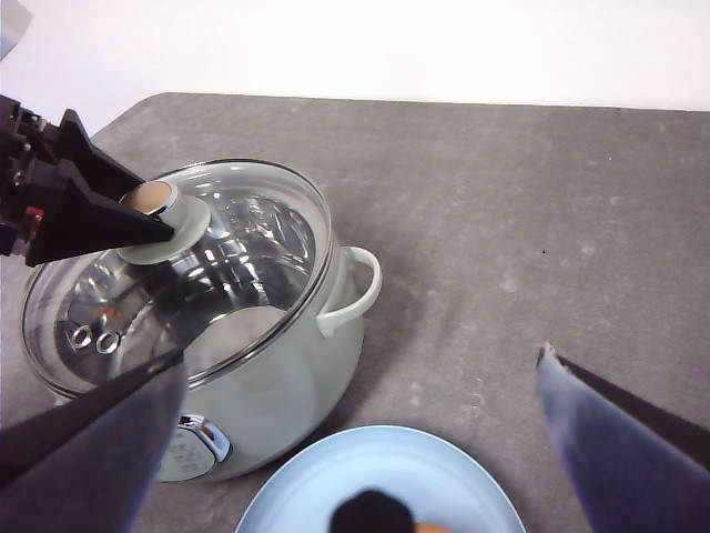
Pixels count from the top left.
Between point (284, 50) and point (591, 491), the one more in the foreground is point (591, 491).
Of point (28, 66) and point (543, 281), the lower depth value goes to point (543, 281).
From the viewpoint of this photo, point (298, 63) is 800 millimetres away.
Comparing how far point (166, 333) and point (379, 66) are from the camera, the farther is point (379, 66).
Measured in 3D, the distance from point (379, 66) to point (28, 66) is 765 millimetres.
